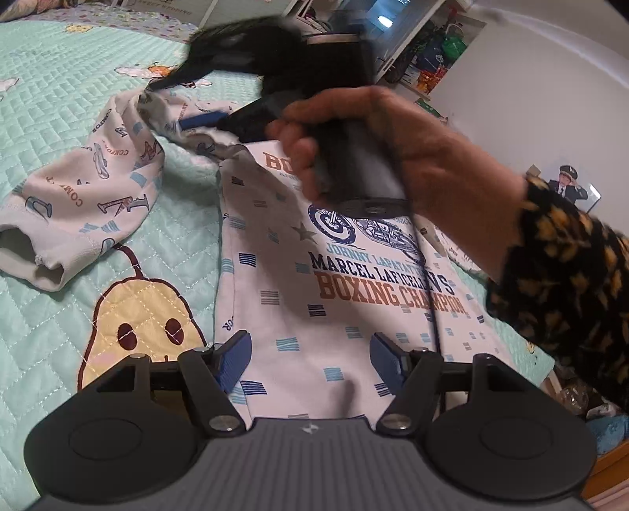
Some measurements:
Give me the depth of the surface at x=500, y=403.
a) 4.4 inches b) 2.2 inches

b

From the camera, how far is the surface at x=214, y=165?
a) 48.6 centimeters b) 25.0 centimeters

b

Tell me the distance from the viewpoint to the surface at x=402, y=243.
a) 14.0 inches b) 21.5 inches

a

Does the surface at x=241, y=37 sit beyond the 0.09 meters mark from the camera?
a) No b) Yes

b

